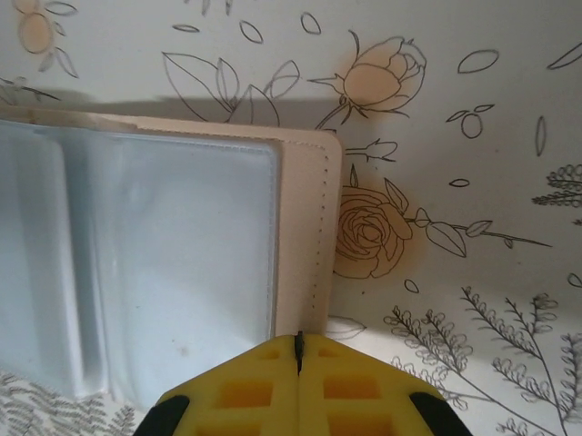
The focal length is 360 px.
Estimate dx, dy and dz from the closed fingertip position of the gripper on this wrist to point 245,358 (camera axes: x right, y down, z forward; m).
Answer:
(-0.012, -0.005, -0.016)

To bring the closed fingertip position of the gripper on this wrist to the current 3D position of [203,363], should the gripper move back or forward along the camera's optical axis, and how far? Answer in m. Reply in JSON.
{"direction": "forward", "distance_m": 0.019}

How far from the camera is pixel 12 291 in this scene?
0.414 feet

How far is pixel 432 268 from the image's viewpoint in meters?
0.093

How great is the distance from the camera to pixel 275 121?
0.310 ft

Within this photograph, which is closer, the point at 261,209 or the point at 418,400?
the point at 418,400

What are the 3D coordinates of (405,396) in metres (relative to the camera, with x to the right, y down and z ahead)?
(0.020, 0.031, 0.062)

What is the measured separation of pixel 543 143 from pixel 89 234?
0.128 m

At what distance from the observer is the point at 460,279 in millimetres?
92

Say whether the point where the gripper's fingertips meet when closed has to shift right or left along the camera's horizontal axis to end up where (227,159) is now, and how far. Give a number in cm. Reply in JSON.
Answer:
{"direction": "left", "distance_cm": 1.9}

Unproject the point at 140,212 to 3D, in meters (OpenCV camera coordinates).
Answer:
(-0.046, -0.002, 0.106)

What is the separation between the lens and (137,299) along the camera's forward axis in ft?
0.377

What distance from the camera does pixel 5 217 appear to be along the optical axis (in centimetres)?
11.7

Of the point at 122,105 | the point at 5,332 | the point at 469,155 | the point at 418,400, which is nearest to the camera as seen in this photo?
the point at 418,400

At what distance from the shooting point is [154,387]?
0.123 m

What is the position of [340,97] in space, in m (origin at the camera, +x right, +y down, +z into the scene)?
(0.012, -0.030, 0.088)

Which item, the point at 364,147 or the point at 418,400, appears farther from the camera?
the point at 364,147

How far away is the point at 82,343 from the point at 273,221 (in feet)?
0.284

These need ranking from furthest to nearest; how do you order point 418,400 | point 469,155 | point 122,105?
point 122,105
point 469,155
point 418,400

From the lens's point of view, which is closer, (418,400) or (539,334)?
(418,400)

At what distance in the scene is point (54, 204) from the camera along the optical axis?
10.8 centimetres

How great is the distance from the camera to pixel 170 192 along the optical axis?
101mm

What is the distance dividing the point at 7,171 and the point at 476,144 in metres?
0.135

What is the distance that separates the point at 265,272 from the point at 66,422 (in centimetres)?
12.9

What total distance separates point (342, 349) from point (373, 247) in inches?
1.14

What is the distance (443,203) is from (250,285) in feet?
0.184

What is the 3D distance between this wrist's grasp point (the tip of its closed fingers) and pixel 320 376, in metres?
0.024
